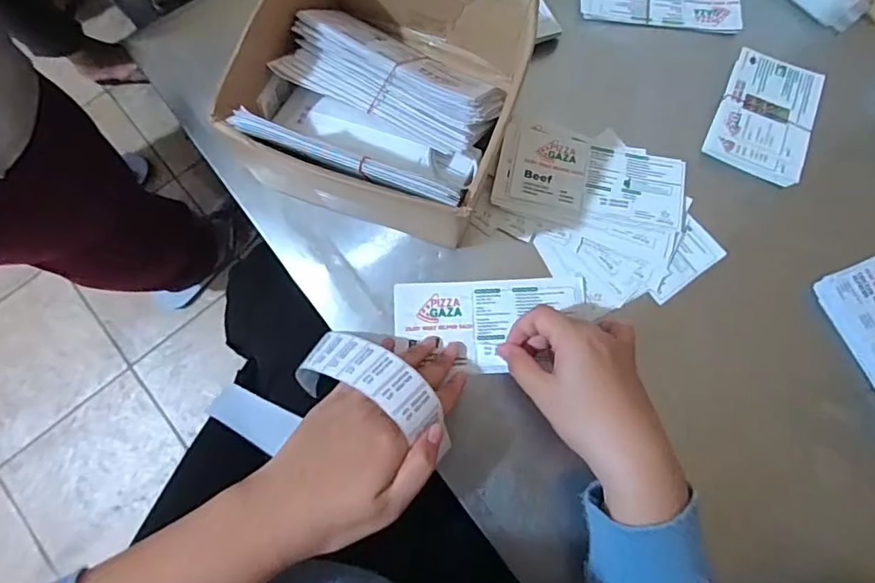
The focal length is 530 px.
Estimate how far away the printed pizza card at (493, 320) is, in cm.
42.1
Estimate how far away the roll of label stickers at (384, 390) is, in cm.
37.5
